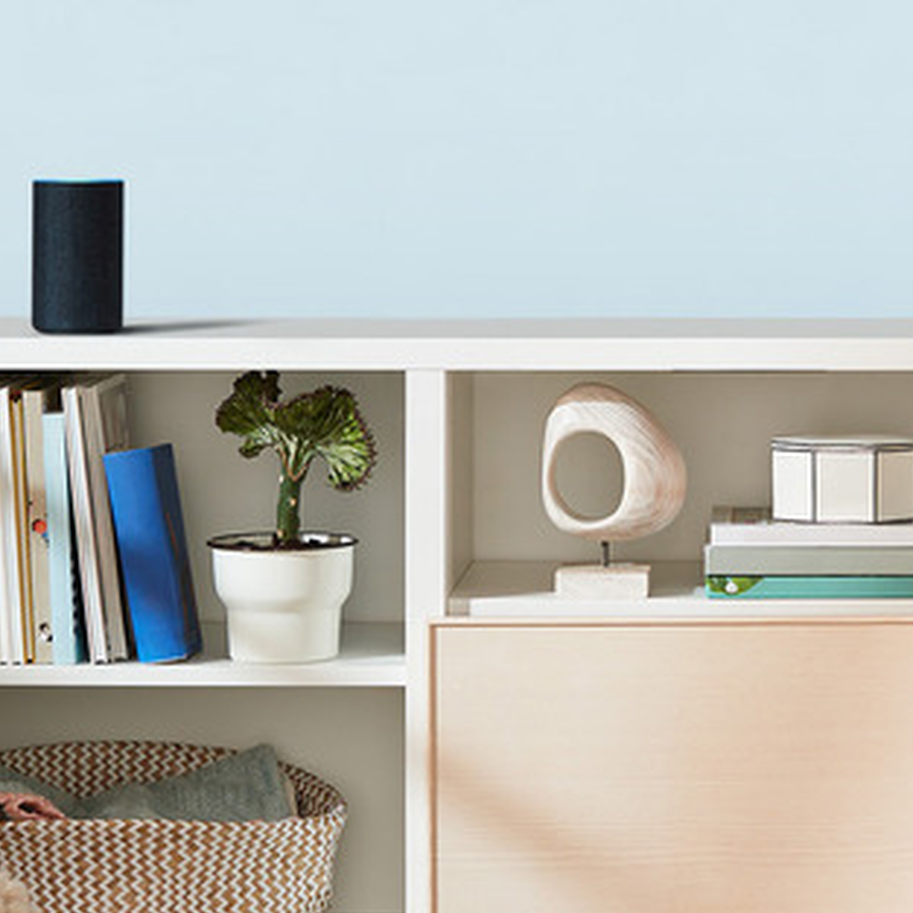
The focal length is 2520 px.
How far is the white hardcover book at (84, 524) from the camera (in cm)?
234.0
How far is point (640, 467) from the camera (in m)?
2.325
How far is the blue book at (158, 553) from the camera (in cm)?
235.5
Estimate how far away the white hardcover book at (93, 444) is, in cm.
235.5
